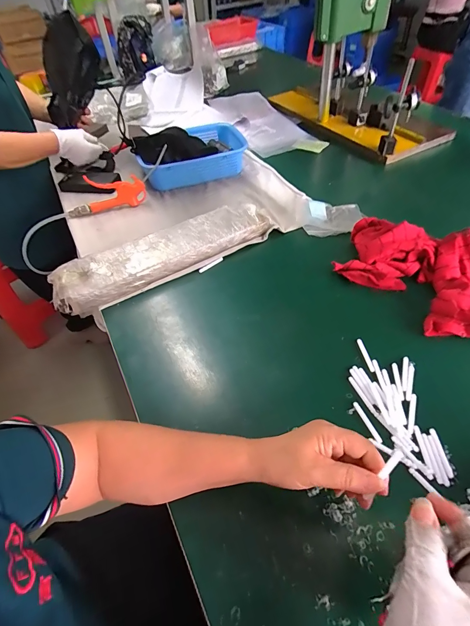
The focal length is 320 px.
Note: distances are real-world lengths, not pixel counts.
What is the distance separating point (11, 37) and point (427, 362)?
7.576ft

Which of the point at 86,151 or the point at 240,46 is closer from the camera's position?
the point at 86,151

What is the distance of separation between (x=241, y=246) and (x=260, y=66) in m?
1.321

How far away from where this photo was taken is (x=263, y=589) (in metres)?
0.311

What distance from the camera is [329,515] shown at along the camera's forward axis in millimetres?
351

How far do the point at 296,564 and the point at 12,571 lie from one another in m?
0.263

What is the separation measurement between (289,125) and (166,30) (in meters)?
1.033

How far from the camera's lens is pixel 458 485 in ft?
1.194

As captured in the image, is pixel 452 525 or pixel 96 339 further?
pixel 96 339

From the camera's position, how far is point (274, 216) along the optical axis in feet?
2.366

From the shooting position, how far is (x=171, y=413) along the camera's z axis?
462mm

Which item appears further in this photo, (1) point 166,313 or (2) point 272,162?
(2) point 272,162

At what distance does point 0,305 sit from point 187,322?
1399mm

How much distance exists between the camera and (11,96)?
73.8 centimetres

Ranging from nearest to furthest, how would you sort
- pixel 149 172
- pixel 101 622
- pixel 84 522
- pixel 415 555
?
1. pixel 415 555
2. pixel 101 622
3. pixel 84 522
4. pixel 149 172

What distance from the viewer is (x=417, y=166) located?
955 mm

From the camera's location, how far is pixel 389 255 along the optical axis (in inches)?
23.65

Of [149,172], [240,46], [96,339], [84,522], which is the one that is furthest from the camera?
[240,46]

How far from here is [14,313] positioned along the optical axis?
150.9 centimetres

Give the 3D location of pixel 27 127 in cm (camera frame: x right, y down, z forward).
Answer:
(-49.4, -43.6, 78.0)

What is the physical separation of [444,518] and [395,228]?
498 mm

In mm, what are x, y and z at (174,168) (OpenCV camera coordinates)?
(-148, -349, 804)

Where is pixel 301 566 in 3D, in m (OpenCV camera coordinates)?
(0.070, 0.269, 0.322)
